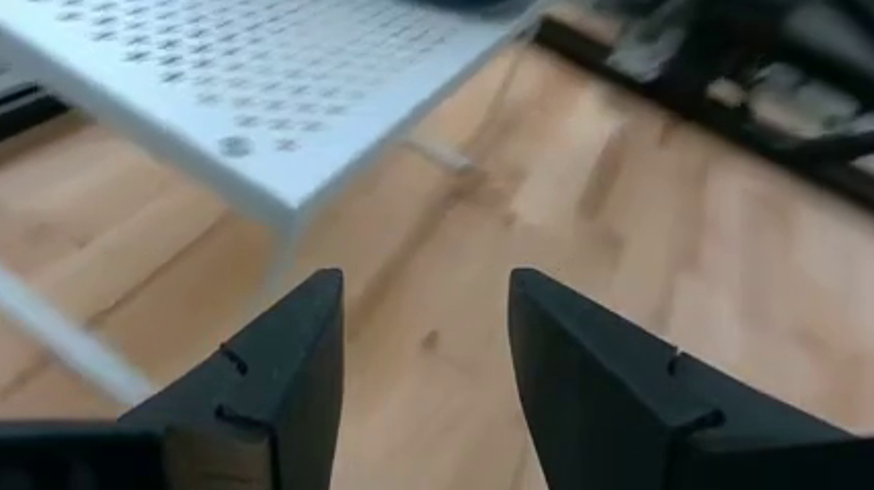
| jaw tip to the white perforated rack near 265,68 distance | 15.4 cm |
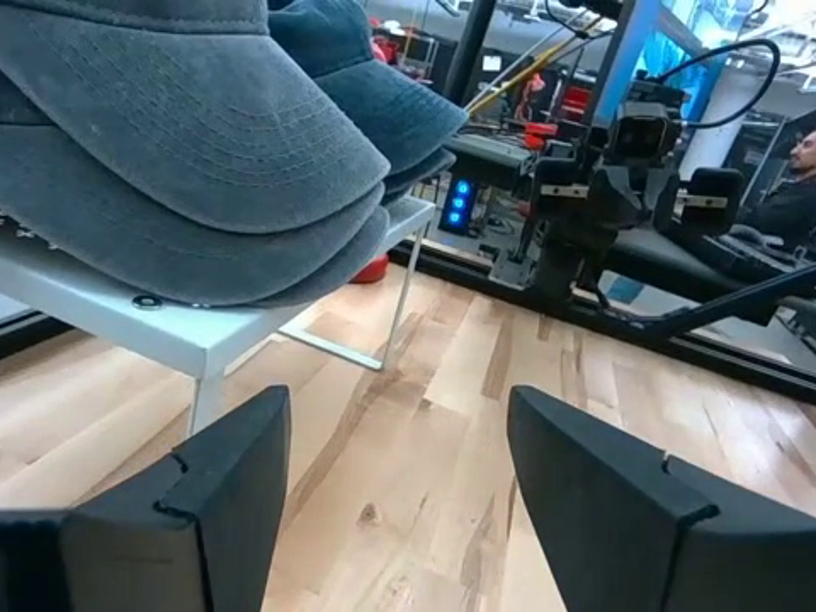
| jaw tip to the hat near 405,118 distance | 28.3 cm |
